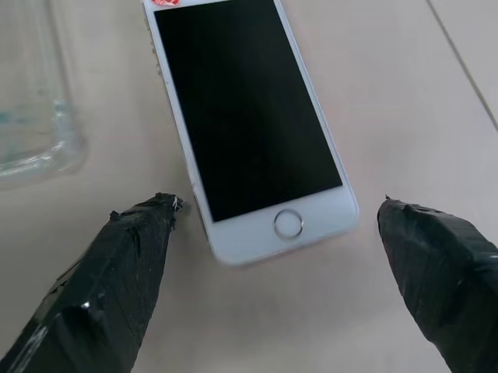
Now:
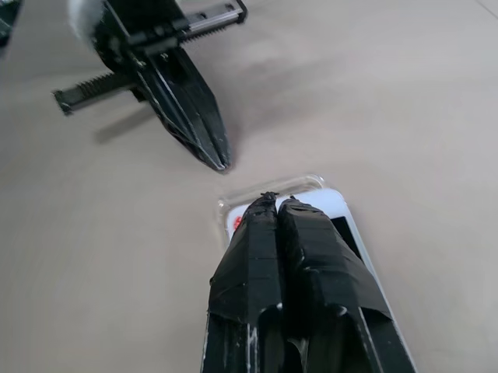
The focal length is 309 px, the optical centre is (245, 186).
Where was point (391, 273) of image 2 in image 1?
[64, 25]
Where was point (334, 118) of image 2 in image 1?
out of view
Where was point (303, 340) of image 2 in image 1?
out of view
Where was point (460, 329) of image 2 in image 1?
[117, 72]
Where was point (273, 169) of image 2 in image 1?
out of view
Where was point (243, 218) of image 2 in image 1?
on the gripper
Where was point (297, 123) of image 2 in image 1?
out of view
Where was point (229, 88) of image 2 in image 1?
out of view
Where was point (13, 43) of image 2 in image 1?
out of view
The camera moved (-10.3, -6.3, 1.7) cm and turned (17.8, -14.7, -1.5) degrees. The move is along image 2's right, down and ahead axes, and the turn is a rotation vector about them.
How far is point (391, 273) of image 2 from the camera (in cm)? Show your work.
Match in image 1: (64, 25)
Lens distortion: small
Without the rotation = (64, 25) rotated by (-17.8, 14.7, 1.5) degrees = (173, 140)
Shift in x = 173 - 391 = -218 px
Pixels from centre = 173 - 245 = -72 px
Depth = (focal length * move right - pixels from centre * move ahead) / shift = (309 * (-10.3) - (-72) * 1.7) / (-218) = (-3182.7 - (-122.4)) / (-218) = -3060.3 / (-218) = 14.0 cm
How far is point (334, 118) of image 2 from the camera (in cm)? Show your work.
Match in image 1: out of view, so can't triangulate
Depth: about 18.8 cm
